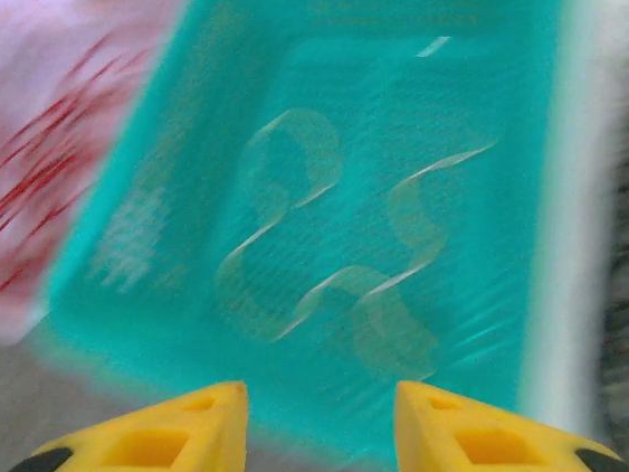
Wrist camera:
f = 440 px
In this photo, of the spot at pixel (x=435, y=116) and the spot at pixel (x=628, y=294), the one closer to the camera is the spot at pixel (x=628, y=294).
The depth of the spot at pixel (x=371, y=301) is 301 millimeters.
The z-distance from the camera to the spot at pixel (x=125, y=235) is 290 millimeters.
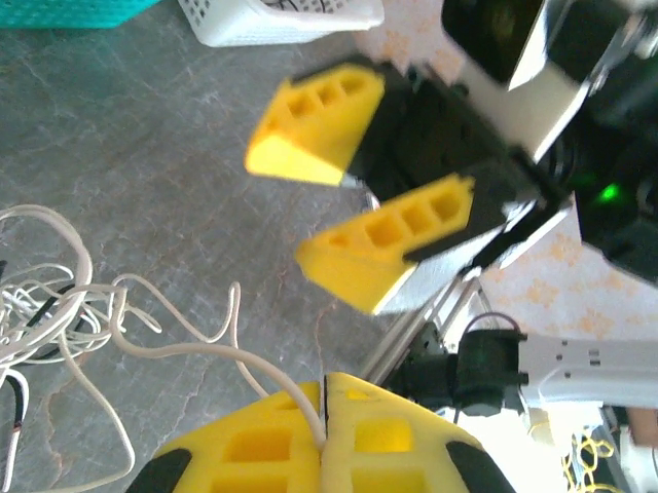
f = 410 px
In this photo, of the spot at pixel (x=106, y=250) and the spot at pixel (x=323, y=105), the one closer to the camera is the spot at pixel (x=323, y=105).
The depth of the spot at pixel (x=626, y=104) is 179 millimeters.
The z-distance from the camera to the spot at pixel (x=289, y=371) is 387 millimeters.
